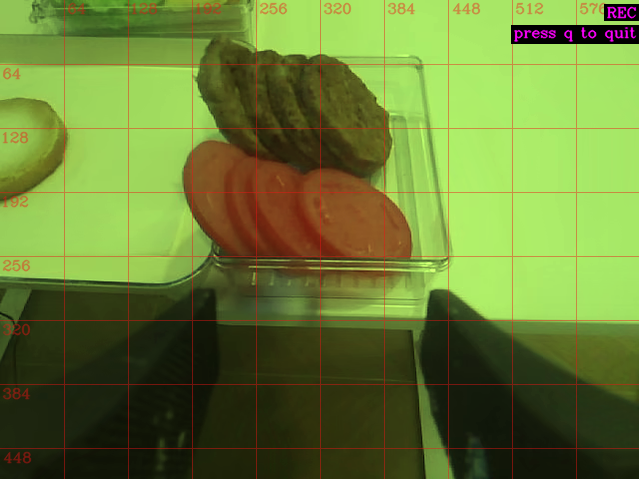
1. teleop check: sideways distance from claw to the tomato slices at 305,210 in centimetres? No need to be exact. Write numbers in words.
One centimetre left
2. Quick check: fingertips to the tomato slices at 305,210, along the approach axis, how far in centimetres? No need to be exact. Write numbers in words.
Seventeen centimetres
